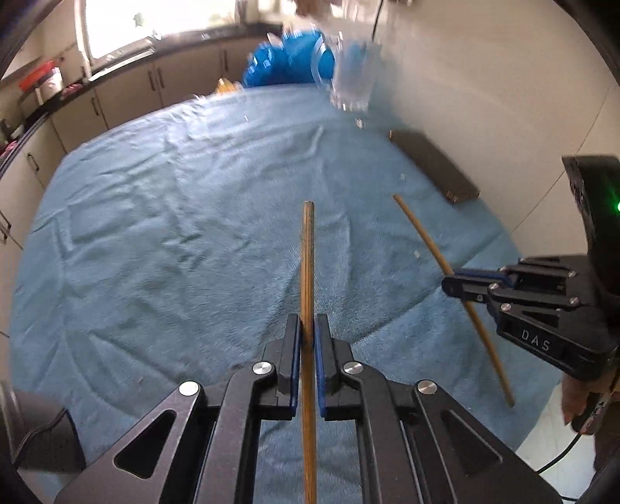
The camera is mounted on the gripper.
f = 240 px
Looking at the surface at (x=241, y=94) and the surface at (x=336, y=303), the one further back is the surface at (x=241, y=94).
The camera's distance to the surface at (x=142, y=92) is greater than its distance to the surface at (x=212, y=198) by 0.576 meters.
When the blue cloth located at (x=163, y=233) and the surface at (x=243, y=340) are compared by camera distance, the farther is the blue cloth located at (x=163, y=233).
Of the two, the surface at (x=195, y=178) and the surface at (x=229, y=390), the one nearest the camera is the surface at (x=229, y=390).
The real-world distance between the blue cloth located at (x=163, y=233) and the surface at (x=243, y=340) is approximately 0.131 meters.
